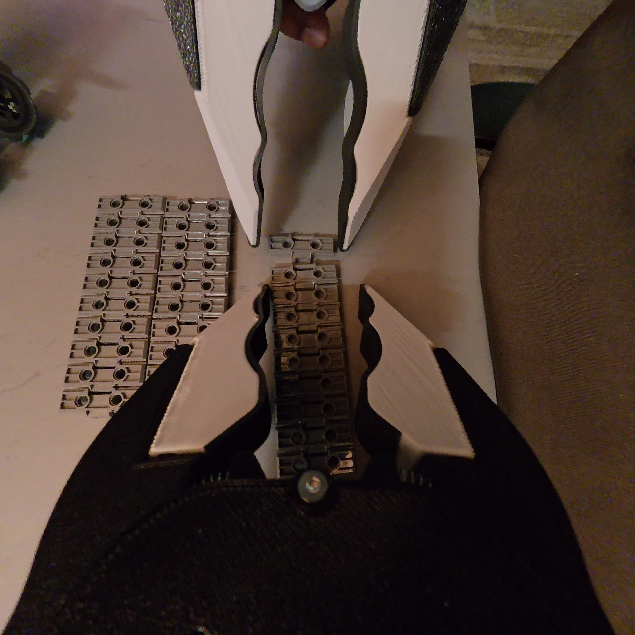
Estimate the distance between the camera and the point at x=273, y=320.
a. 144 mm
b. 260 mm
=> a
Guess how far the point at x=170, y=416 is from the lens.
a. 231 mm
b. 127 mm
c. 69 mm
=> c
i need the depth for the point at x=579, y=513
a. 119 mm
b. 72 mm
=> a
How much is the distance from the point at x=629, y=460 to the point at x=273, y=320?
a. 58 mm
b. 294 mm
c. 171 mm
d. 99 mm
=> c
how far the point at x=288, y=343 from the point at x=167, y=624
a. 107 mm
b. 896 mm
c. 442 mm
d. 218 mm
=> a
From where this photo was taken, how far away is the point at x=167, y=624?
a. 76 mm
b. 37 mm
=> b
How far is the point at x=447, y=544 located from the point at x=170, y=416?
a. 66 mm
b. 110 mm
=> a
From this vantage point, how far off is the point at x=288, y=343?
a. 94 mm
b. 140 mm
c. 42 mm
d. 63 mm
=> b
